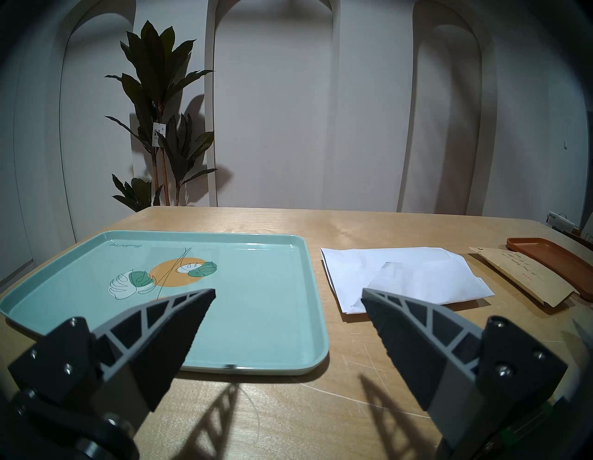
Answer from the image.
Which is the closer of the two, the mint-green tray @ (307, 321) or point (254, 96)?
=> The mint-green tray @ (307, 321) is nearer the lens.
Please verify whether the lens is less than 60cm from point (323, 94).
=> no
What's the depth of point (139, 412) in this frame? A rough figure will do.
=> It's 5cm away.
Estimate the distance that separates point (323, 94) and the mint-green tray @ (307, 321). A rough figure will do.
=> It comes to 163cm.
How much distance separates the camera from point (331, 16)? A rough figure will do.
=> That's 130cm.
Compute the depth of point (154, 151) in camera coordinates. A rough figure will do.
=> Its depth is about 118cm.
